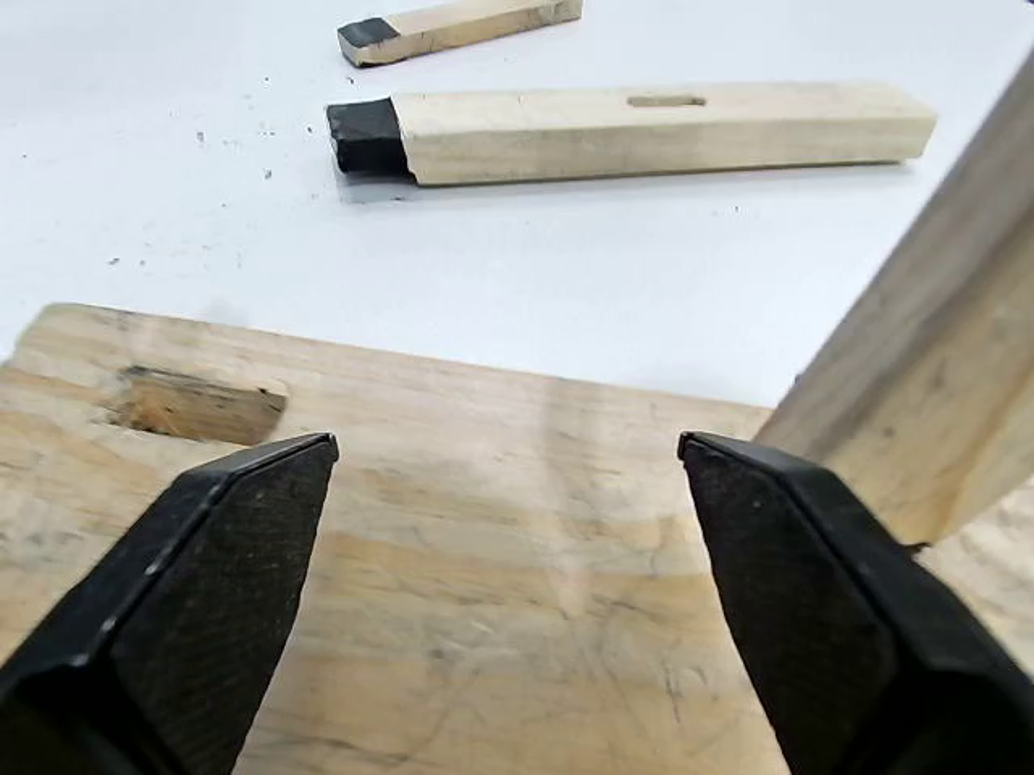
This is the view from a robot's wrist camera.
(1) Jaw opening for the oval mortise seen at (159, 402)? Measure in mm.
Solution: 17 mm
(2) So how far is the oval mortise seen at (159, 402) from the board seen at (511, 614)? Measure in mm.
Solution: 109 mm
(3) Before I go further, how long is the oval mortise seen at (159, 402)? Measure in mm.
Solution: 43 mm
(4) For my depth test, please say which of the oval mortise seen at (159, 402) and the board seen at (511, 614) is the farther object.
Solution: the oval mortise
